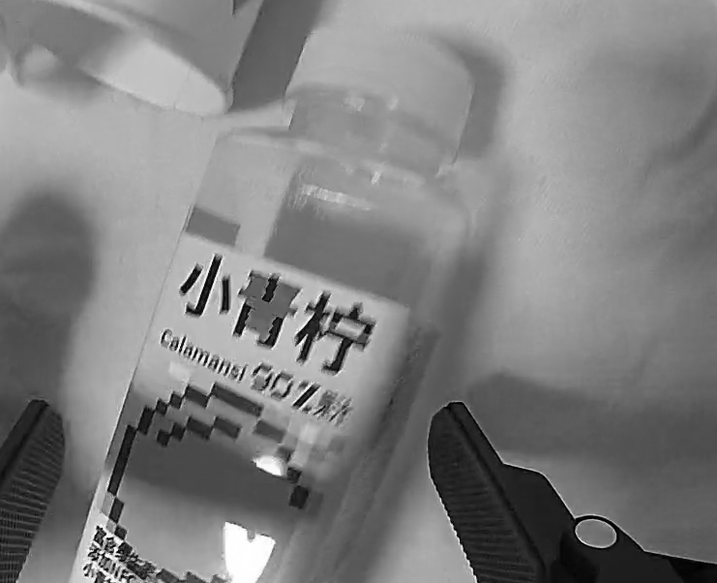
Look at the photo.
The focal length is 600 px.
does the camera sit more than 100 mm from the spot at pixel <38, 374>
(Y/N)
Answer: Y.
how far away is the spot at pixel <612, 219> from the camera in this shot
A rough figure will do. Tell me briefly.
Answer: I'd estimate 132 mm.
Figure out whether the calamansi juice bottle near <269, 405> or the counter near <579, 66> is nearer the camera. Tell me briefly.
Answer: the calamansi juice bottle
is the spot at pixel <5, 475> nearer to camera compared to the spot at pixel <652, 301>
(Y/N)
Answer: Y.
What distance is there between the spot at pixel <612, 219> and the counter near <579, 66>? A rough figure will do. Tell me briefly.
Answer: I get 39 mm.
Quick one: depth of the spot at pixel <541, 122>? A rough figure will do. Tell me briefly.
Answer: I'd say 139 mm.
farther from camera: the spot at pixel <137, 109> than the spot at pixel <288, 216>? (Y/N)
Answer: Y.
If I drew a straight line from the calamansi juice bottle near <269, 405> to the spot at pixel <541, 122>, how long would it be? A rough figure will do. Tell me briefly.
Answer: roughly 93 mm
